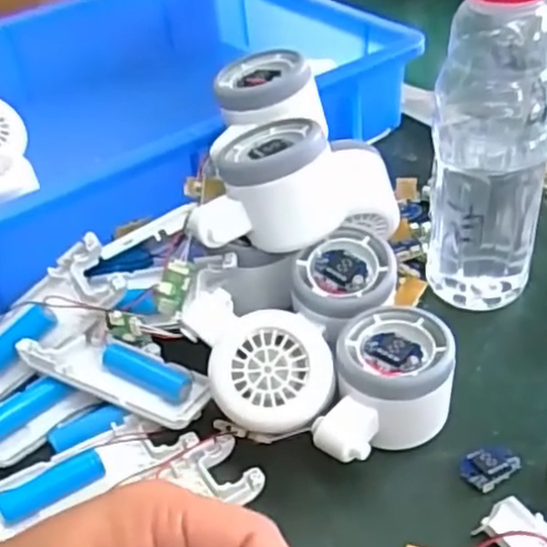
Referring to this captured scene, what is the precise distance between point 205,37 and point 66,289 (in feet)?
1.209

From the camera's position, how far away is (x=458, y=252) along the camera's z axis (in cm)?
45.0

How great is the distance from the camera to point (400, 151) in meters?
0.592

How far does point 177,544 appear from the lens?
240 millimetres

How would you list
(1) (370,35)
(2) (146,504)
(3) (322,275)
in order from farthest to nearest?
1. (1) (370,35)
2. (3) (322,275)
3. (2) (146,504)

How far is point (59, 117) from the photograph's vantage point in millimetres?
691

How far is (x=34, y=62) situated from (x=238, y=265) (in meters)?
0.344

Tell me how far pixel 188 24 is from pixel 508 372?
46.4 cm

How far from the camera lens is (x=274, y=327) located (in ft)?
1.127

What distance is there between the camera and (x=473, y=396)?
389 millimetres

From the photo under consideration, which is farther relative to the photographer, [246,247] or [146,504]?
[246,247]

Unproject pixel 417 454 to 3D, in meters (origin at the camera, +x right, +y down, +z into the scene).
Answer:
(0.074, 0.093, 0.361)

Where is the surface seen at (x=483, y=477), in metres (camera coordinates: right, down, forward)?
(0.104, 0.101, 0.342)

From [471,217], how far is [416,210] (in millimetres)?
121

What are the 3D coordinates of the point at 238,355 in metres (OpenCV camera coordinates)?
(-0.016, 0.039, 0.345)

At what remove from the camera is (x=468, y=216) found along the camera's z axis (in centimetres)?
39.9

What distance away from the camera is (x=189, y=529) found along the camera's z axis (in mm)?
240

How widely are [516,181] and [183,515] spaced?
0.835ft

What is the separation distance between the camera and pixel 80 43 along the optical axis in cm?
68.6

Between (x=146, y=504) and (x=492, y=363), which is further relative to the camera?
(x=492, y=363)

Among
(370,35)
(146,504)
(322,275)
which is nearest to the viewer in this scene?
(146,504)

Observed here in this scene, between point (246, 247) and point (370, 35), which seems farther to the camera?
point (370, 35)

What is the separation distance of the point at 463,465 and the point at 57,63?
0.508 meters
